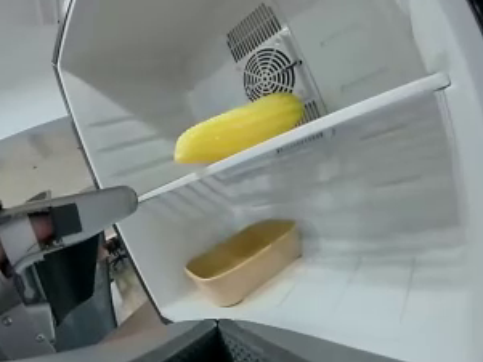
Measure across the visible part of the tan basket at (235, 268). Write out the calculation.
Actual size ≈ 15.1 cm
Edge pixels: (201, 288), (297, 233)
Size in pixels = √((297 − 201)² + (288 − 233)²) = 111 px
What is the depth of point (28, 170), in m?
3.060
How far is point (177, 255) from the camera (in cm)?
37.8
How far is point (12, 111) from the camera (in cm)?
196.8
